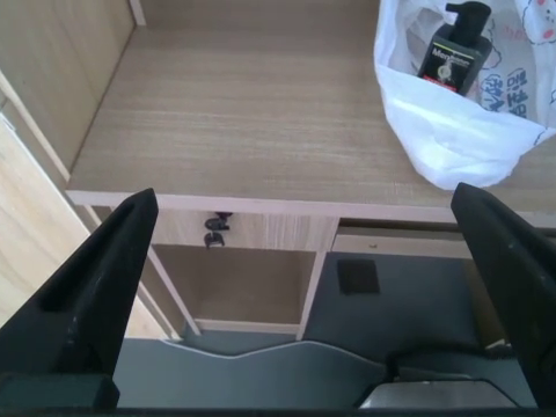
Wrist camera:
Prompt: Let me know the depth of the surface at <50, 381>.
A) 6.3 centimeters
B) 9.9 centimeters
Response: A

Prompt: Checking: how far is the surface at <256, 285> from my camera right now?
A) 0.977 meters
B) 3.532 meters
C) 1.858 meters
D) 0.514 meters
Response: A

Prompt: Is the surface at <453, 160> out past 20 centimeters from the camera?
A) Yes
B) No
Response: A

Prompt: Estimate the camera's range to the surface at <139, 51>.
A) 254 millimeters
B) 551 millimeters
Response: B

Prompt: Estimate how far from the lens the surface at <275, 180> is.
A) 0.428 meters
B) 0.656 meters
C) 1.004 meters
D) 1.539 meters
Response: A

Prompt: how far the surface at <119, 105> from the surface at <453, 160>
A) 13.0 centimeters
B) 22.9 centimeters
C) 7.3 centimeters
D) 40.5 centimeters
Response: D

